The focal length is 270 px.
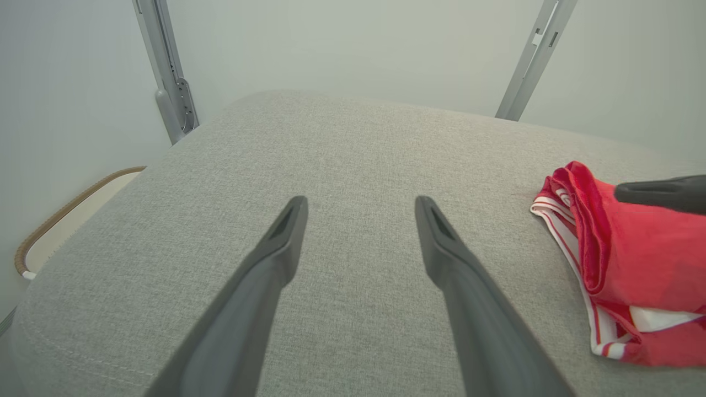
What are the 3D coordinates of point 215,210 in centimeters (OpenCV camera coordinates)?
(-12.8, 2.0, 24.8)

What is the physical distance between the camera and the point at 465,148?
0.361 meters

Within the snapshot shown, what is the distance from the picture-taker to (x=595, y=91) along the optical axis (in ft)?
2.308

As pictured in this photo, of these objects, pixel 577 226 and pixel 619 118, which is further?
pixel 619 118

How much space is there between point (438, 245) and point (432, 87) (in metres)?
0.769

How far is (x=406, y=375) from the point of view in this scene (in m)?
0.174

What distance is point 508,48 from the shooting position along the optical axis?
675mm

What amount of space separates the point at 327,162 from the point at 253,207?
0.325 ft

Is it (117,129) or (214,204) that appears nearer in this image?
(214,204)

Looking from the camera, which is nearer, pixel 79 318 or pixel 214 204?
pixel 79 318

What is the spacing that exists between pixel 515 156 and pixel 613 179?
12.9 centimetres

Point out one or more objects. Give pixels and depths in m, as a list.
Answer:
- garment (634, 264): 0.207 m

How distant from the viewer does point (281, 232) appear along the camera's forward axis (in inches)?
3.37

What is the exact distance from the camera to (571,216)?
272 millimetres

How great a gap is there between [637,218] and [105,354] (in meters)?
0.439

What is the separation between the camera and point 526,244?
24.5 cm

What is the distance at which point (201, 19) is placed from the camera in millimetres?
719

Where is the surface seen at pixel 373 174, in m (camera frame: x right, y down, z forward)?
(0.023, -0.017, 0.301)
